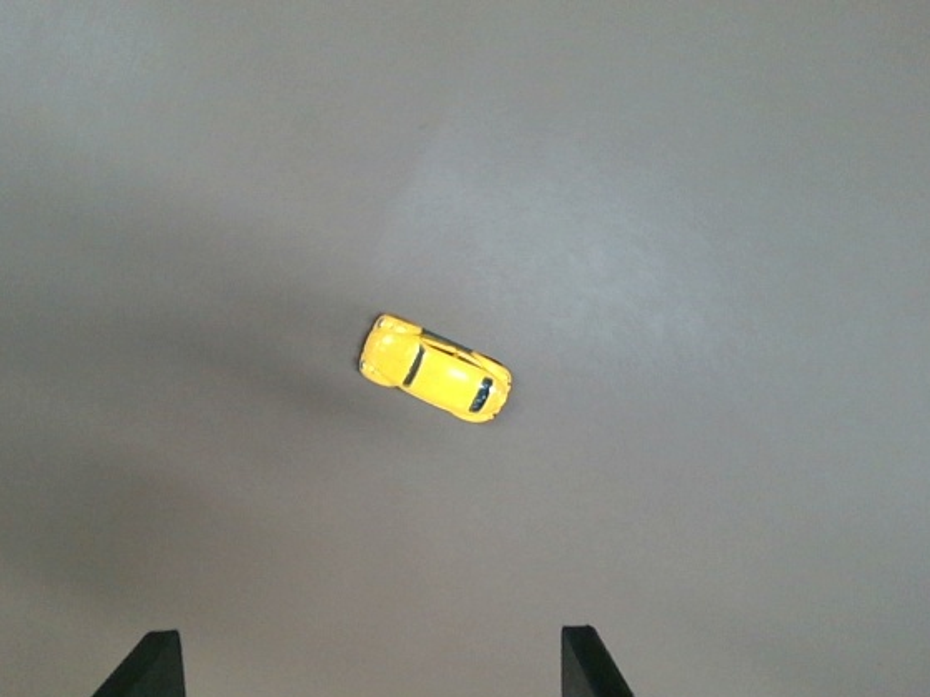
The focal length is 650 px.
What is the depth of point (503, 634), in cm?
49.9
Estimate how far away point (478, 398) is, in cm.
42.9
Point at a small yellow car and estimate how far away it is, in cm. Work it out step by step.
Position in the image: (410, 358)
Endpoints: (367, 341), (506, 400)
Size in pixels = √((506 - 367)² + (400 - 341)²) = 151 px
Physical size ≈ 10.3 cm
Depth = focal length · physical size / size in pixels = 650 · 10.3 / 151 = 44.3 cm
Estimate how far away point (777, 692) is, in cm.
50.1
